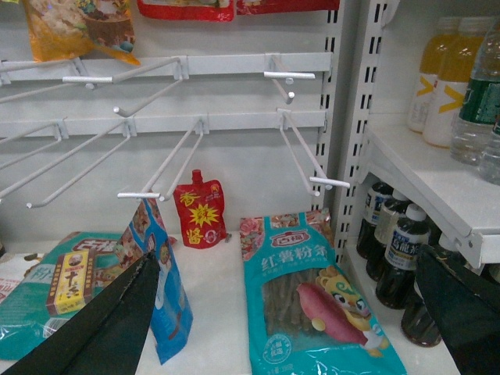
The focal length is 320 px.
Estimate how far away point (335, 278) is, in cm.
52.4
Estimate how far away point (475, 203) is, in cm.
35.3
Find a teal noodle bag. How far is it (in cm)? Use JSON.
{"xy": [313, 326], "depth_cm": 44.5}
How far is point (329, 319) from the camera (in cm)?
45.3
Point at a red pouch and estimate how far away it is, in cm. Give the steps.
Location: (198, 199)
Edges: (178, 213), (223, 204)
Size in the image = √((223 − 178)² + (213 − 204)²) = 46 px
True size ≈ 9.1 cm
Depth = focal length × true size / size in the image = 320 × 9.1 / 46 = 63.3 cm
